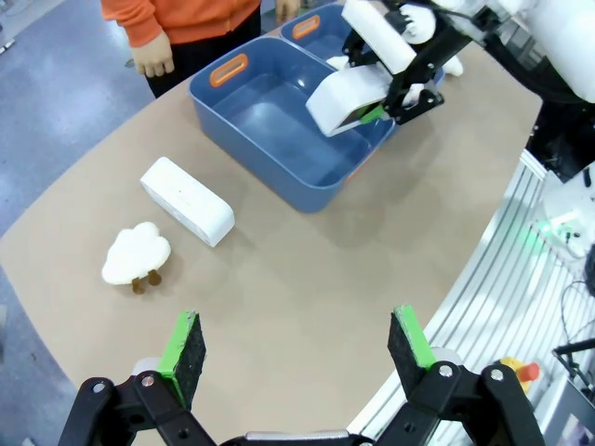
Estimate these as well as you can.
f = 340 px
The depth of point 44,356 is forty-two inches.
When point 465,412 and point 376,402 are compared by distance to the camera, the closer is point 465,412.
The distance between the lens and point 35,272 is sixteen inches.
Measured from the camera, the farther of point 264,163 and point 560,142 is point 560,142.
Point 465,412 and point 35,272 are twenty-two inches apart.
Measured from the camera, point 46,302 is sixteen inches away.
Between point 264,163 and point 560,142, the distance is ninety-one inches.
